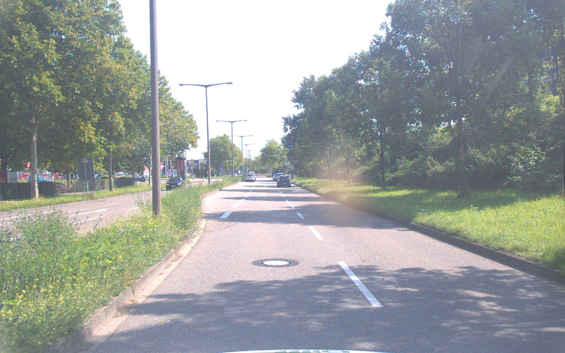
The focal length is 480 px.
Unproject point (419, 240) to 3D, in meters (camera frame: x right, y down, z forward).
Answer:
(3.16, 1.52, 11.35)

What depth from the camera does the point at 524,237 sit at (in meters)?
9.37

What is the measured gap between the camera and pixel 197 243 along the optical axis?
34.6 feet

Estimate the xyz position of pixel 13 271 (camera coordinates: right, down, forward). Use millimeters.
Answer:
(-2476, 845, 4291)

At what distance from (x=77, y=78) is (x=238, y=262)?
24.5 m

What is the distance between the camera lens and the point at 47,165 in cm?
5692

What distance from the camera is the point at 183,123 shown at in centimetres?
7181

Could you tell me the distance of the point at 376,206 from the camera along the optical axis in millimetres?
19904

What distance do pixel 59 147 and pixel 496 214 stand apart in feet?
143

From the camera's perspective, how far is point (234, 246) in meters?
10.2

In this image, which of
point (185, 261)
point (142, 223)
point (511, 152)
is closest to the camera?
point (185, 261)

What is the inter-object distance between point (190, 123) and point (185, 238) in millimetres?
65998

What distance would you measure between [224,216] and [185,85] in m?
31.4

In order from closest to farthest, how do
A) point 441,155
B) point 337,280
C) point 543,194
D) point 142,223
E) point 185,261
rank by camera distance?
point 337,280
point 185,261
point 142,223
point 543,194
point 441,155

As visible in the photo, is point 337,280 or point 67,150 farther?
point 67,150

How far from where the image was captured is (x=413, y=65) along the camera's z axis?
19137 mm

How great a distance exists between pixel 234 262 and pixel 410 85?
14.2m

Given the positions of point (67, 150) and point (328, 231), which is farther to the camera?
point (67, 150)

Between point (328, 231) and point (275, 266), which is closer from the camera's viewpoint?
point (275, 266)

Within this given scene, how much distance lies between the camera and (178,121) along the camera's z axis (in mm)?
60667

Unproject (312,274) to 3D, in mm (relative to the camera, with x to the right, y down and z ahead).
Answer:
(404, 1508, 7443)

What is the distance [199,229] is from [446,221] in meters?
6.62

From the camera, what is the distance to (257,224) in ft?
49.1
